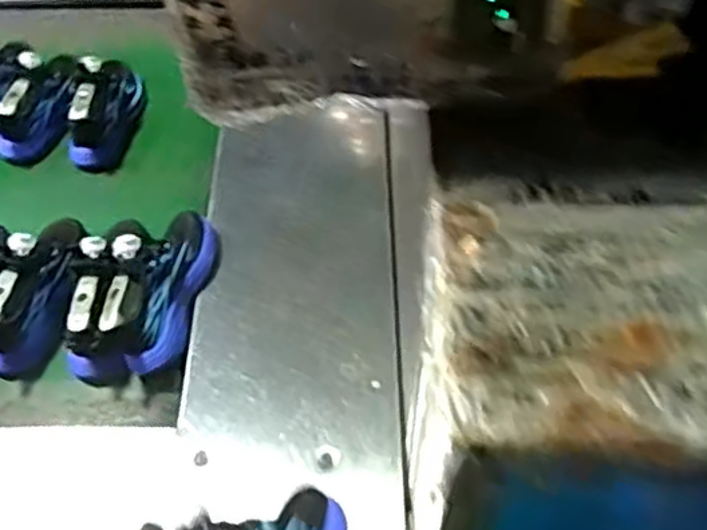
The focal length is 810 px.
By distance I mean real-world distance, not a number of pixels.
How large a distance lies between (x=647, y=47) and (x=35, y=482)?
72.7 centimetres

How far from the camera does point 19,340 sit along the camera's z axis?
95.7cm

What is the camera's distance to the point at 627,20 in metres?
0.569

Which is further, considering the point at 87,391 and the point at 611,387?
the point at 87,391

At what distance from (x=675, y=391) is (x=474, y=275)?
0.414 ft

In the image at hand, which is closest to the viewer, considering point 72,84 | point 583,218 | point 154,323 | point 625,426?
point 625,426

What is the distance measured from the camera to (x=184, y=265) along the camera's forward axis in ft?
3.202

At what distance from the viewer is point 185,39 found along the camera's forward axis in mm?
515

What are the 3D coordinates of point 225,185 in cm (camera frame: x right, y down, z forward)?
(-17.6, -11.1, 110.4)

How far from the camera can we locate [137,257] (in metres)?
0.933

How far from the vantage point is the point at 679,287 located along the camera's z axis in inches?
19.99

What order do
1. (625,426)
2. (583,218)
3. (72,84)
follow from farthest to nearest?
(72,84) → (583,218) → (625,426)

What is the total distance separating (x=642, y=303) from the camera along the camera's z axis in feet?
1.648

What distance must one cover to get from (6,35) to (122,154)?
344mm

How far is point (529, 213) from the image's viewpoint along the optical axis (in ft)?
1.759

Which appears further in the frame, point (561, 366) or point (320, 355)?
point (320, 355)

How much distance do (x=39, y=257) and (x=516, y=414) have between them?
69.5 cm

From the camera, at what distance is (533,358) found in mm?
480

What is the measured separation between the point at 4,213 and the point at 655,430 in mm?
990

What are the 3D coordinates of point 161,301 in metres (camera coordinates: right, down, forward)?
(-0.223, 0.040, 0.943)

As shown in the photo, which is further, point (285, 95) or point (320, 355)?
point (320, 355)

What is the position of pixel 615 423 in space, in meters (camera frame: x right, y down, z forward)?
(0.139, 0.082, 0.454)

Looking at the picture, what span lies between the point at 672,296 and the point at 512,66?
0.177 meters
